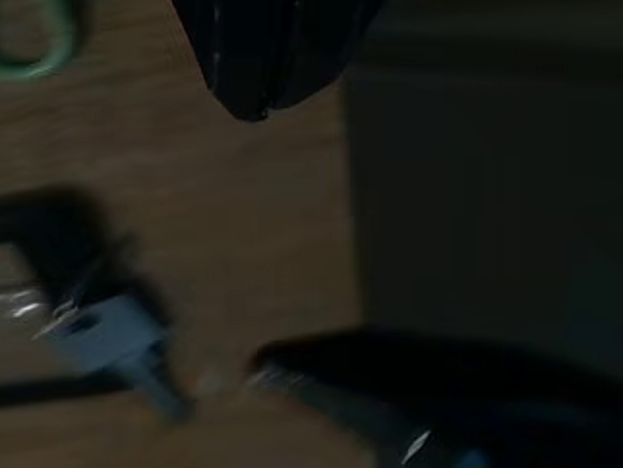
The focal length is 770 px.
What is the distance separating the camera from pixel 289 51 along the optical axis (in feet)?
0.27

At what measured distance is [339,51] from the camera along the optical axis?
0.09 m

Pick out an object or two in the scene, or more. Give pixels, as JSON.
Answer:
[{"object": "ring", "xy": [16, 41]}]

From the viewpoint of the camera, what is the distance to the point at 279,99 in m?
0.09

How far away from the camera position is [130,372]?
0.22m
